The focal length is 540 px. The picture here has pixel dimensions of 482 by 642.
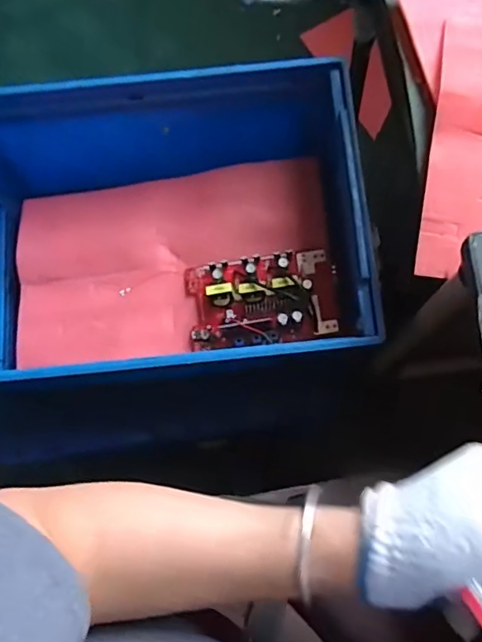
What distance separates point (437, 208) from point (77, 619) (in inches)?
17.34

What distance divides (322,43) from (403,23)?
0.799 m

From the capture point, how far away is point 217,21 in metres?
1.342

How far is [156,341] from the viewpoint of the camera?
75.2 cm

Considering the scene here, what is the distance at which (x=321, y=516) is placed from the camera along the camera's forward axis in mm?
294

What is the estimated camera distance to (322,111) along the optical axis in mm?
715

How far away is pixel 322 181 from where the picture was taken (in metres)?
0.781

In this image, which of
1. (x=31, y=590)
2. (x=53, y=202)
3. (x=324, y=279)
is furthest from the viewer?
(x=53, y=202)

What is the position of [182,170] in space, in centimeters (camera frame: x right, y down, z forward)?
(-8.8, -22.8, 82.8)

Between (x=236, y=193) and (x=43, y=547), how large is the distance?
1.978ft

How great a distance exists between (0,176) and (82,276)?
0.194 meters

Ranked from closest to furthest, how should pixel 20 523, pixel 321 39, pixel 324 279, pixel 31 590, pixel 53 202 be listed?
pixel 31 590, pixel 20 523, pixel 324 279, pixel 53 202, pixel 321 39

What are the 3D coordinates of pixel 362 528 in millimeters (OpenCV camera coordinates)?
(65, 111, 280)

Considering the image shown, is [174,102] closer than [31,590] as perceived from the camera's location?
No

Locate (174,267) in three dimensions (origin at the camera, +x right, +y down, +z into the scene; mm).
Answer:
(-92, -76, 771)

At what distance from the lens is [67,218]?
806 millimetres

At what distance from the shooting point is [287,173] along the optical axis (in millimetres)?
783

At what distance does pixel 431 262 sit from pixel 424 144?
0.119 metres

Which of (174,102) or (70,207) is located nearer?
(174,102)

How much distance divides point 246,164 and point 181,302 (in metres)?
0.227

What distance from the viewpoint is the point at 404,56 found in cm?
54.7

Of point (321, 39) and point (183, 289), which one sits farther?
point (321, 39)

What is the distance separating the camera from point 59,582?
0.792 ft
